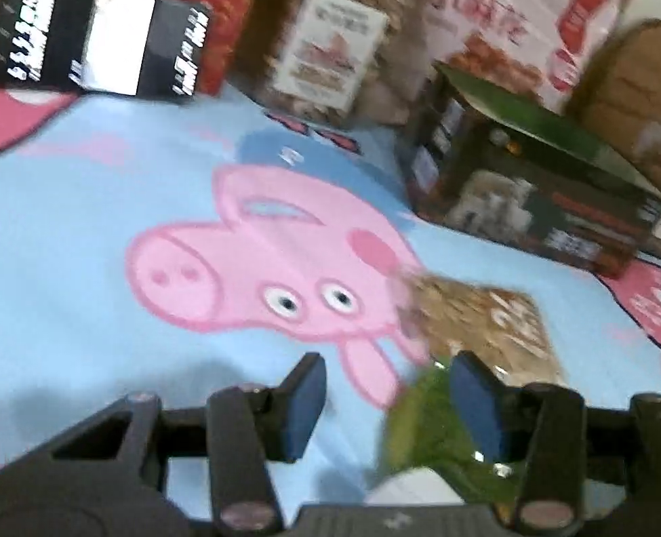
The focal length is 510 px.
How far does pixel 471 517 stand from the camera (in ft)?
0.195

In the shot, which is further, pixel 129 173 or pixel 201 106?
pixel 201 106

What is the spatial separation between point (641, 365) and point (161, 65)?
392mm

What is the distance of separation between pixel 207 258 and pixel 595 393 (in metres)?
0.223

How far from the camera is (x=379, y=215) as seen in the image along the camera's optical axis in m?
0.319

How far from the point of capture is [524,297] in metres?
0.288

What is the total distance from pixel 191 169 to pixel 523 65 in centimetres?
31.6

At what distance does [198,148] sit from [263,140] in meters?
0.056

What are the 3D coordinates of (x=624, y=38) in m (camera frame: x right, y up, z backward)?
(0.334, 0.267, -0.468)

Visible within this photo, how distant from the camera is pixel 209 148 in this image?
304mm

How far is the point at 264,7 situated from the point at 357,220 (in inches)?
9.89

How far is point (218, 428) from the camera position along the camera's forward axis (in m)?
0.085

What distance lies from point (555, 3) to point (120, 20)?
39.2 centimetres

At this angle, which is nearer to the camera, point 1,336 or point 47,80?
point 1,336

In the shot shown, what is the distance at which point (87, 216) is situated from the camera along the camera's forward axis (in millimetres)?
221

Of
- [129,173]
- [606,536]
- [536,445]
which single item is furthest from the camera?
[129,173]

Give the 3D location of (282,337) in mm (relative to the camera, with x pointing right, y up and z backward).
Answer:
(-21, -30, -214)

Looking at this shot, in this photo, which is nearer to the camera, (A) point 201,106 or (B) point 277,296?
(B) point 277,296

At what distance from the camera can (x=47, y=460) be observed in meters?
0.070

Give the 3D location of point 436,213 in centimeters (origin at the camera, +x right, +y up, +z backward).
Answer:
(7.0, 3.6, -33.1)

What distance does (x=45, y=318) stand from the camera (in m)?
0.173

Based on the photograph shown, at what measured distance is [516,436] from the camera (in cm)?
9.4

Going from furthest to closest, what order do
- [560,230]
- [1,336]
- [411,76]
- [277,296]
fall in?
[411,76]
[560,230]
[277,296]
[1,336]
